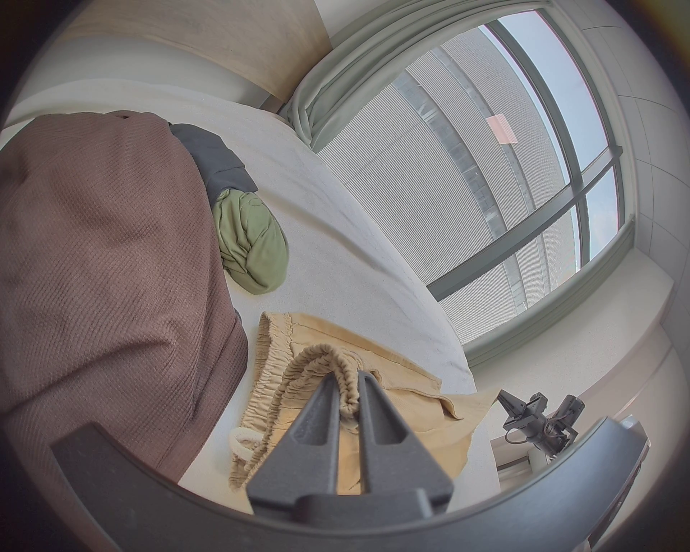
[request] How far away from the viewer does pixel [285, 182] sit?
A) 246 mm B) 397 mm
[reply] B
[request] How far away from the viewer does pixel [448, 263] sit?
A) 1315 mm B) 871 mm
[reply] A
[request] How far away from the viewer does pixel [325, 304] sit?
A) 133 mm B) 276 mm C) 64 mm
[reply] B
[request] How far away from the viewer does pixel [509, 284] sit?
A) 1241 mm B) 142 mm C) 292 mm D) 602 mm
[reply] A
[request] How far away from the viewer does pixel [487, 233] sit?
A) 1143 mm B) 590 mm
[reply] A
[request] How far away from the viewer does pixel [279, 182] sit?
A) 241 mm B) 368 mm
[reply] B
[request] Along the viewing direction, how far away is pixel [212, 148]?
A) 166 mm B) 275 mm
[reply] A
